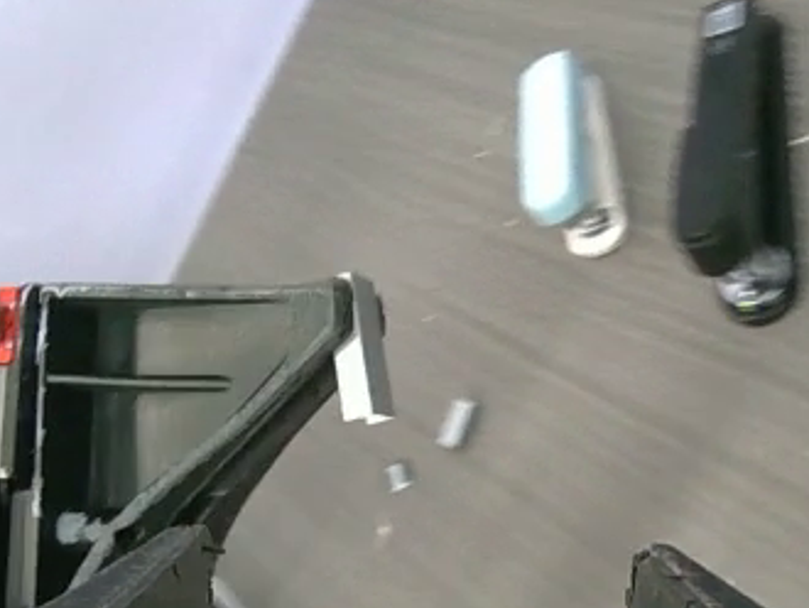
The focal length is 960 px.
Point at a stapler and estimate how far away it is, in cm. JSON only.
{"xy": [734, 216], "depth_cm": 37.8}
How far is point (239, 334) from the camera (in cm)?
24.0
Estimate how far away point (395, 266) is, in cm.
58.4
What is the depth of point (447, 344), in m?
0.543
